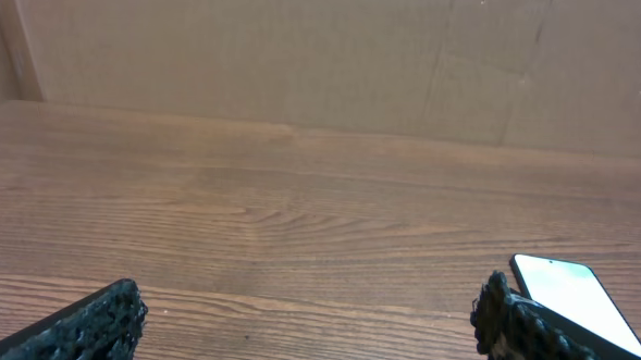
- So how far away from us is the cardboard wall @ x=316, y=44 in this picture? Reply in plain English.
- 56 cm from the camera.
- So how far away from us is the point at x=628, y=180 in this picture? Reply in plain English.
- 55 cm from the camera.
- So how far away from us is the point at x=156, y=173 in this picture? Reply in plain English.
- 45 cm from the camera.
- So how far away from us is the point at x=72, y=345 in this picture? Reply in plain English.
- 7 cm from the camera.
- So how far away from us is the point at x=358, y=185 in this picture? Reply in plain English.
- 47 cm from the camera.
